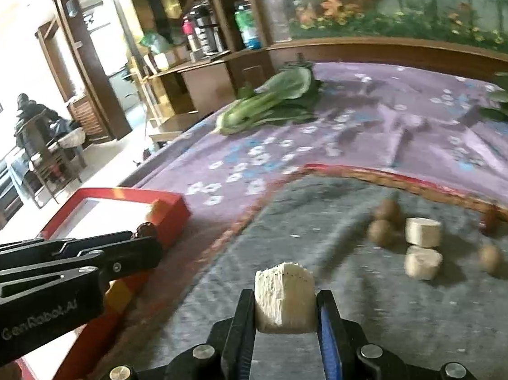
Find the real distance, not the image one, between the white chunk at pixel (284,293) and the brown round fruit at pixel (380,232). (in centimeters) Answer in a sentence. I'd say 12.9 cm.
Is the white chunk at pixel (284,293) more than 1 cm wide, edge to edge? Write 1 for yes and 0 for no. 1
Of the white chunk at pixel (284,293) and the brown round fruit at pixel (380,232), which one is farther from the camera? Answer in a sentence. The farther one is the brown round fruit.
